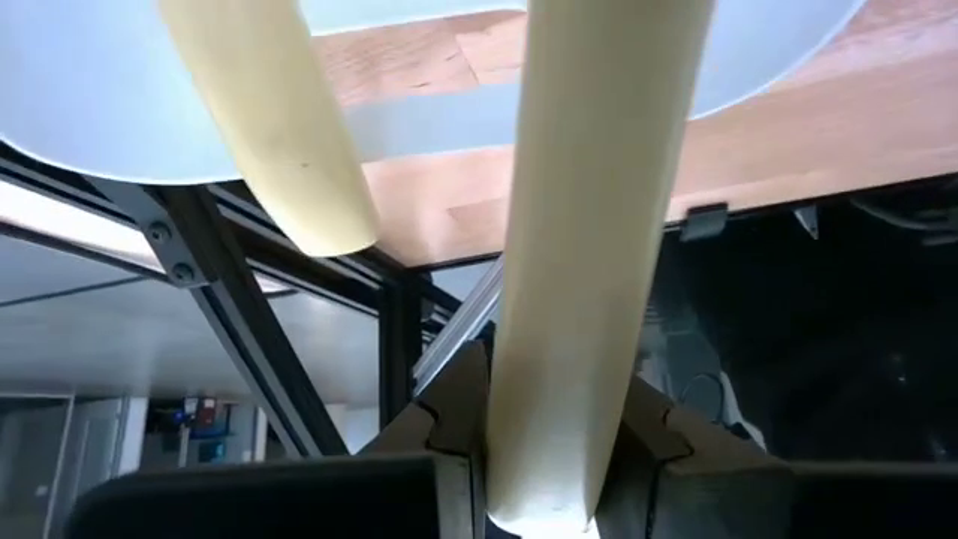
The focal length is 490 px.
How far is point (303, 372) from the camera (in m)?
0.260
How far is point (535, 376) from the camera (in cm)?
6.6
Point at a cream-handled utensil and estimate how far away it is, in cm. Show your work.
Location: (584, 225)
Opposite edges: (503, 257), (653, 273)
Apparent size = √((653 - 503)² + (273 - 257)²) = 151 px
Physical size ≈ 1.9 cm
Depth = focal length × physical size / apparent size = 490 × 1.9 / 151 = 6.2 cm
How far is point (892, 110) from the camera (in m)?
0.237
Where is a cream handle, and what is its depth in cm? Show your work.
Location: (547, 436)
Opposite edges: (506, 258), (653, 272)
Apparent size = √((653 - 506)² + (272 - 258)²) = 148 px
Physical size ≈ 1.9 cm
Depth = focal length × physical size / apparent size = 490 × 1.9 / 148 = 6.3 cm
